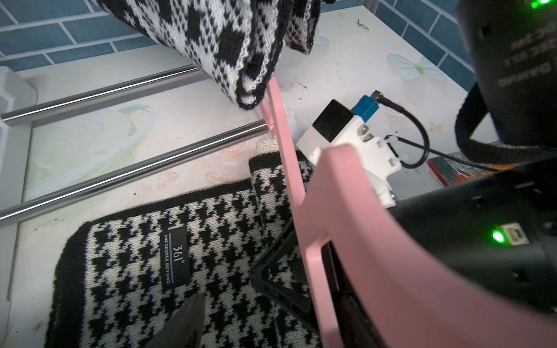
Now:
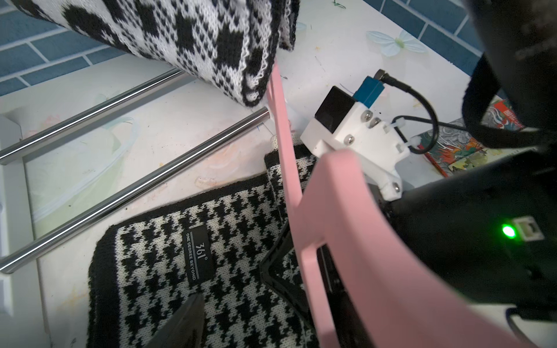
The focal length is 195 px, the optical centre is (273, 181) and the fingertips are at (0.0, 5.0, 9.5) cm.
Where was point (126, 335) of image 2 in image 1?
[88, 341]
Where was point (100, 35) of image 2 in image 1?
[123, 15]
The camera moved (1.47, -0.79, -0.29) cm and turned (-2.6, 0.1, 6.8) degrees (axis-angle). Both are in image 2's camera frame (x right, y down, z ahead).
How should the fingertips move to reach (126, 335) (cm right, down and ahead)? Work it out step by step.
Same point in image 1: (88, 341)
Lens distortion: small, but non-square pixels can throw off triangulation
Depth ≈ 19.0 cm
Right of the camera ≈ -14.4 cm
Down from the camera ≈ 14.1 cm
Offset = (right, down, depth) - fingertips = (-14.4, 14.1, 19.0) - (0.0, 5.0, 9.5) = (-14.4, 9.1, 9.5) cm
Between the fingers? no
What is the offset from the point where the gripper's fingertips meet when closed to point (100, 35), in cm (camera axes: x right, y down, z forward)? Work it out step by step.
Same point in image 1: (123, 15)
Lens distortion: small, but non-square pixels can throw off triangulation
Depth ≈ 17.8 cm
Right of the camera ≈ -15.8 cm
Down from the camera ≈ -12.6 cm
Offset = (right, down, depth) - fingertips = (-15.8, -12.6, 17.8) - (0.0, 5.0, 9.5) = (-15.8, -17.6, 8.3) cm
Between the fingers? no
